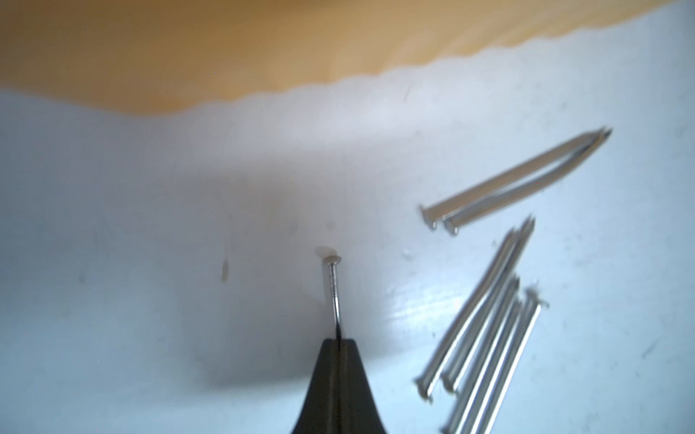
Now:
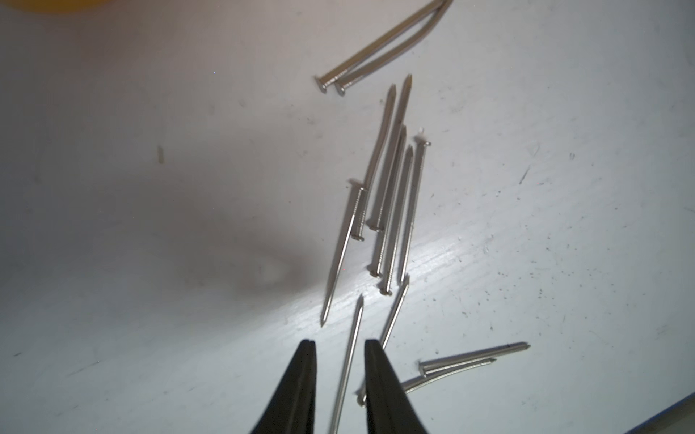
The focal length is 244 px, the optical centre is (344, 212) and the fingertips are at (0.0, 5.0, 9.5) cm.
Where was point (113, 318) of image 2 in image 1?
out of view
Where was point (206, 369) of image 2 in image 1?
out of view
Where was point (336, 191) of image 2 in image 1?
[418, 337]
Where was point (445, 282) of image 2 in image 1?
out of view
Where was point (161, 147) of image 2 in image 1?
[228, 262]
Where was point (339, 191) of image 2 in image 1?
[422, 337]
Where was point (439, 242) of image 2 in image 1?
[530, 410]
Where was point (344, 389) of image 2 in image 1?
out of view
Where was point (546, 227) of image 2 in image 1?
[665, 413]
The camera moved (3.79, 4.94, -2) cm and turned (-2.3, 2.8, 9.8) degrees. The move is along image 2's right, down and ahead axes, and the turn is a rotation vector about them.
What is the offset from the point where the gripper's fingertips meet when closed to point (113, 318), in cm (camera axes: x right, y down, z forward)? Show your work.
In image 1: out of view, so can't triangulate
Depth ≈ 11.8 cm
Right of the camera ≈ -11.2 cm
Down from the camera ≈ 4.8 cm
Offset = (right, down, depth) − fingertips = (-11.2, 4.8, 11.8) − (0.0, 5.0, 9.5) = (-11.2, -0.2, 2.3) cm
If I closed now, would that point be between the fingertips? no
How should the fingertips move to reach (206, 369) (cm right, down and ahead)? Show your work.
In image 1: out of view, so can't triangulate
Depth ≈ 12.8 cm
Right of the camera ≈ -7.2 cm
Down from the camera ≈ 7.8 cm
Offset = (right, down, depth) − fingertips = (-7.2, 7.8, 12.8) − (0.0, 5.0, 9.5) = (-7.2, 2.8, 3.3) cm
If I closed now, would that point be between the fingertips? no
